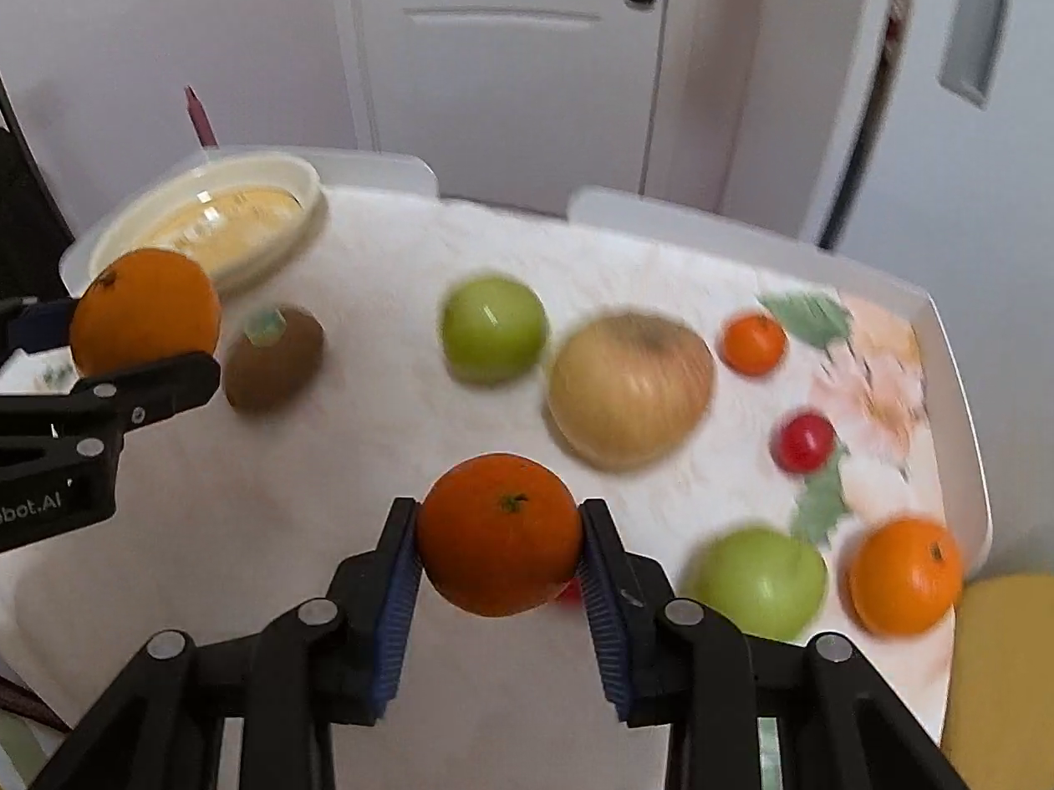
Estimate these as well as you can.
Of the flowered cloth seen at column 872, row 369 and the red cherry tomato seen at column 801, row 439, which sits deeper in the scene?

the flowered cloth

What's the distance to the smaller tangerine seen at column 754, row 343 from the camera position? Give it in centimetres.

24.8 centimetres

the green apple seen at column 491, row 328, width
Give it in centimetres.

5.1 centimetres

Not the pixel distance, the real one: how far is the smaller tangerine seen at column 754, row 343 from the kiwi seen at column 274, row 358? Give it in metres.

0.246 metres

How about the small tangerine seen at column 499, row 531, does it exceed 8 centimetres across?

no

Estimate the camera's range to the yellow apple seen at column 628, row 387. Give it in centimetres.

18.5 centimetres

